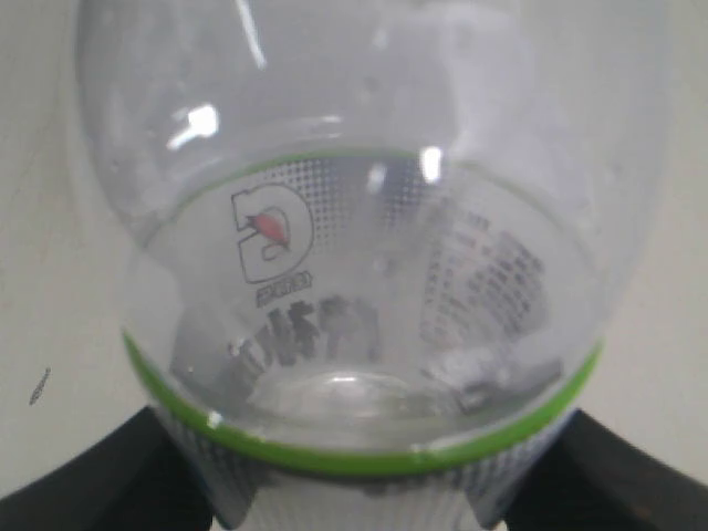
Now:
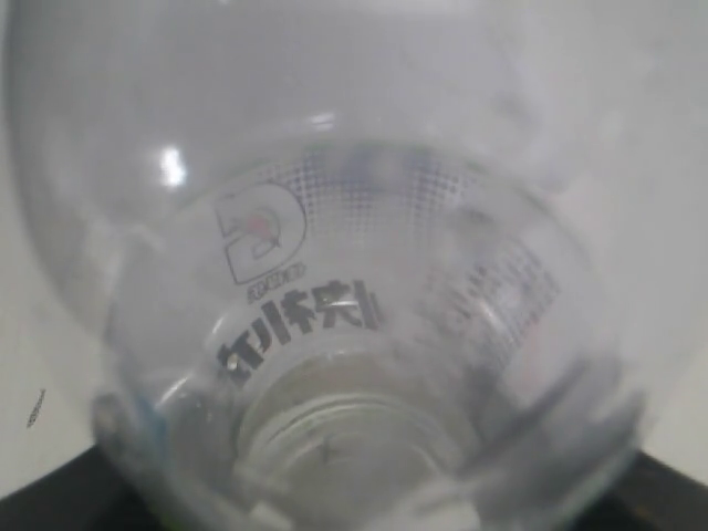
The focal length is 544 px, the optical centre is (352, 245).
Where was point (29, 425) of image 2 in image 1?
[32, 402]
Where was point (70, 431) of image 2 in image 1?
[68, 412]
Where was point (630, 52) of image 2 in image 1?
[647, 88]
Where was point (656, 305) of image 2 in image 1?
[656, 340]
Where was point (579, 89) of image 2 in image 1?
[595, 119]
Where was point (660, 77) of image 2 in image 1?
[676, 116]
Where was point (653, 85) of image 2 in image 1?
[667, 123]
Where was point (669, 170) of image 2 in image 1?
[678, 208]
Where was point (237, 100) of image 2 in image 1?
[260, 96]
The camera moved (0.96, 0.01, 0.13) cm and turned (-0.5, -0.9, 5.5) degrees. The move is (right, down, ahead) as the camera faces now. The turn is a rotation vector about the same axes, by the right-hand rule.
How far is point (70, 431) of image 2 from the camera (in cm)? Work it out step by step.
Same point in image 1: (68, 412)
Lens distortion: small
Corrected for the turn = (68, 412) rotated by (0.5, 0.9, -5.5) degrees = (96, 431)
Parallax in x = 96 − 70 = 26 px
Pixels from centre = 96 − 352 = -256 px
Depth = (focal length × move right − pixels from centre × move ahead) ÷ parallax = (544 × 0.96 − (-256) × 0.13) ÷ 26 = (522.24 − (-33.28)) ÷ 26 = 555.52 ÷ 26 = 21.4 cm
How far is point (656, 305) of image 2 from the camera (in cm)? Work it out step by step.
Same point in image 1: (656, 340)
Lens distortion: small
Corrected for the turn = (656, 340) rotated by (0.5, 0.9, -5.5) degrees = (674, 306)
Parallax in x = 674 − 656 = 18 px
Pixels from centre = 674 − 352 = 322 px
Depth = (focal length × move right − pixels from centre × move ahead) ÷ parallax = (544 × 0.96 − 322 × 0.13) ÷ 18 = (522.24 − 41.86) ÷ 18 = 480.38 ÷ 18 = 26.7 cm
